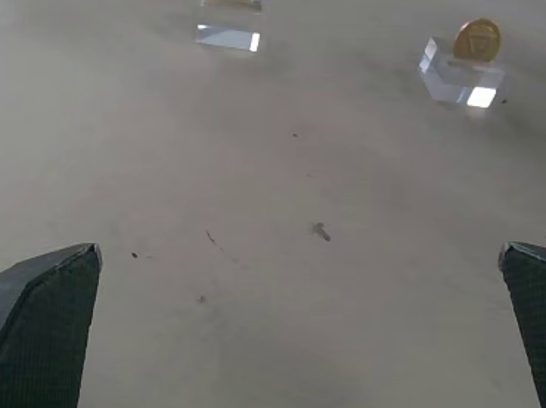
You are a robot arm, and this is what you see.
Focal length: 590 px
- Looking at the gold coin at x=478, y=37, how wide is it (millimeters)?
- approx. 21 millimeters
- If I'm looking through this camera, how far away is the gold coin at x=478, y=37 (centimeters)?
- approx. 26.6 centimeters
